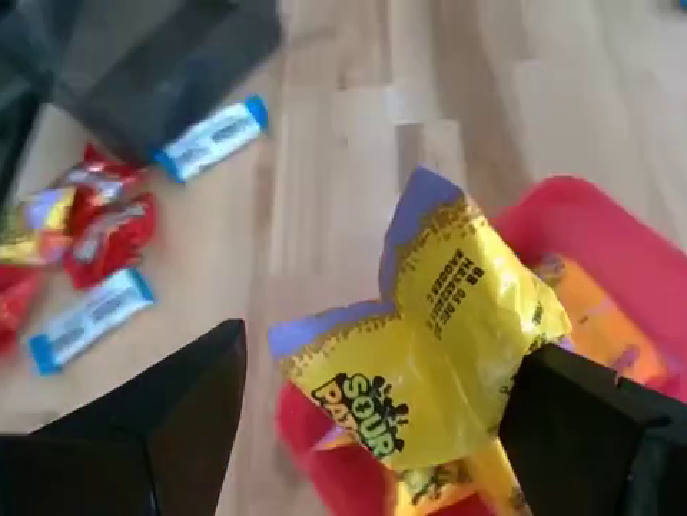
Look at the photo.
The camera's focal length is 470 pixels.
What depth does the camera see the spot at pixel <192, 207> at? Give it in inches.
13.3 inches

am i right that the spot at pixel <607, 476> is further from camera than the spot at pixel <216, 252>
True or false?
false

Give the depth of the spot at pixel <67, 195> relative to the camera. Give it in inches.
12.7 inches

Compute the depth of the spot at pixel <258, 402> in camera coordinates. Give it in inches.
10.7 inches

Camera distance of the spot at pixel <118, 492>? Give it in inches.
2.0 inches

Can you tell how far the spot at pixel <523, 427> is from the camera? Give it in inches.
3.4 inches

